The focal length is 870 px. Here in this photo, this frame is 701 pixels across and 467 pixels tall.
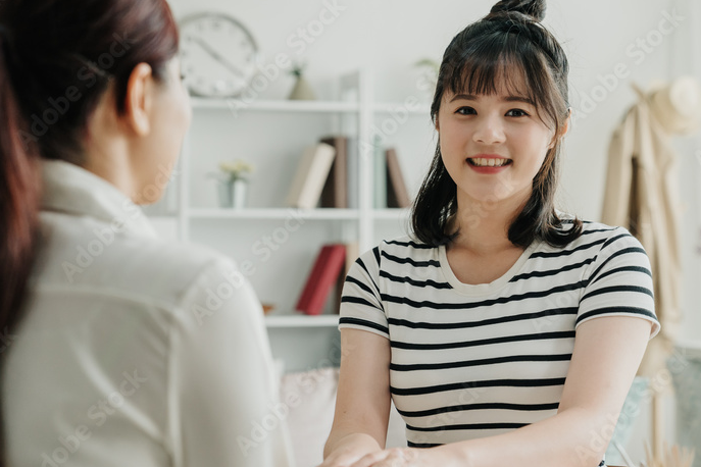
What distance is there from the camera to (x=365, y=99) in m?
3.62

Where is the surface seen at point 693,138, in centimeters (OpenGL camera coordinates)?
(155, 43, -397)

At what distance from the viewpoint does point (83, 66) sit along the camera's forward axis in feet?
2.39

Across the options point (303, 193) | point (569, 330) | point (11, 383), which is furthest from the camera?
point (303, 193)

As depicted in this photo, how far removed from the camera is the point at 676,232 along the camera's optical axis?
355 cm

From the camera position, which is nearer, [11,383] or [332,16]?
[11,383]

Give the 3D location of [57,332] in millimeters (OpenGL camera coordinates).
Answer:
(-221, -75, -656)

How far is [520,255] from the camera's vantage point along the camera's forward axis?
4.69 ft

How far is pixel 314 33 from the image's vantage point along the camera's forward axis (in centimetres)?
383

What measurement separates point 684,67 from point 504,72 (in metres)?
3.04

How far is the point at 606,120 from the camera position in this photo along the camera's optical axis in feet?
13.2

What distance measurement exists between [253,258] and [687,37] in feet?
7.28

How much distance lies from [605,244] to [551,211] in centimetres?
13

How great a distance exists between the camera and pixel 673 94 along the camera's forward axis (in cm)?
355

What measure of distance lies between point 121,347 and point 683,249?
3783mm

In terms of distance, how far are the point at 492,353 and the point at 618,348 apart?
19cm

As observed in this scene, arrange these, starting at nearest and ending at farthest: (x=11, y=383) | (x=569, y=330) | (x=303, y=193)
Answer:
(x=11, y=383)
(x=569, y=330)
(x=303, y=193)

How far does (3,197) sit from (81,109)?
0.36 feet

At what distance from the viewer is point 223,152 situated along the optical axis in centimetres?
377

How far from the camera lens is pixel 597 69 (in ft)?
13.2

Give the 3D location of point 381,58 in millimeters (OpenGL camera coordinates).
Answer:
(135, 770, -3882)

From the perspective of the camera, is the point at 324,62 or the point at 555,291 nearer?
the point at 555,291

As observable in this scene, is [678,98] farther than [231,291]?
Yes
